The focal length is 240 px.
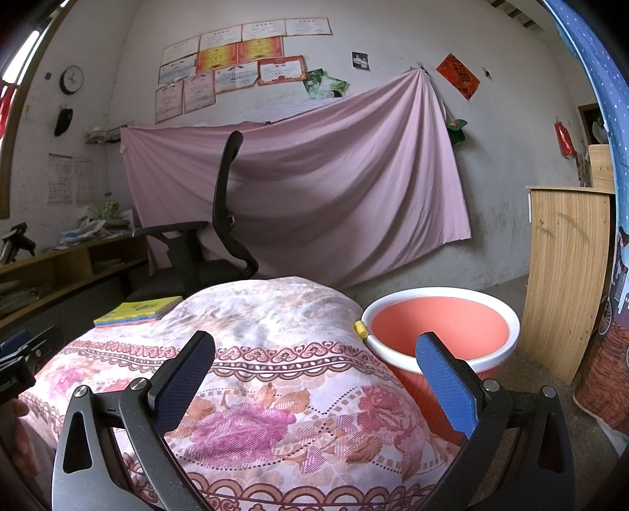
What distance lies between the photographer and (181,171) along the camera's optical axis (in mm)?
1071

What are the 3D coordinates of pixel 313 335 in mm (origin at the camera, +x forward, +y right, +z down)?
(283, 2, 89)

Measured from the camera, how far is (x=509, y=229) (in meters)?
1.364

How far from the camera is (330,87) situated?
1121mm

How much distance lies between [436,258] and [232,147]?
1.262 metres

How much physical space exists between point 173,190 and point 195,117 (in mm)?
453

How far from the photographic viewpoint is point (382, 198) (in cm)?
121.4

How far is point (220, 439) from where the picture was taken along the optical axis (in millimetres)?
135

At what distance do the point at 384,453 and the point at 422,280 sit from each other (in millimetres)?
1398

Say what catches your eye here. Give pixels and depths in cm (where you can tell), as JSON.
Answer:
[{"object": "floral pink cloth", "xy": [274, 353], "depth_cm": 26.0}, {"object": "wooden board", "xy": [566, 275]}]

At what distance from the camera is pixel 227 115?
3.634 feet

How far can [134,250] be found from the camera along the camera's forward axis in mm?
1014

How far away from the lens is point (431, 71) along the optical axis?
111.6cm

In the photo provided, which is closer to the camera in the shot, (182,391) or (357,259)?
(182,391)

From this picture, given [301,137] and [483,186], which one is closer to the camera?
[301,137]

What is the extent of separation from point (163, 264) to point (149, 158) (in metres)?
0.598

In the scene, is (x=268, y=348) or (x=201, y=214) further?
(x=201, y=214)

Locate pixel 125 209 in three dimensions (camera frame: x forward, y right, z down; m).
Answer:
(1.052, -1.061, -0.300)
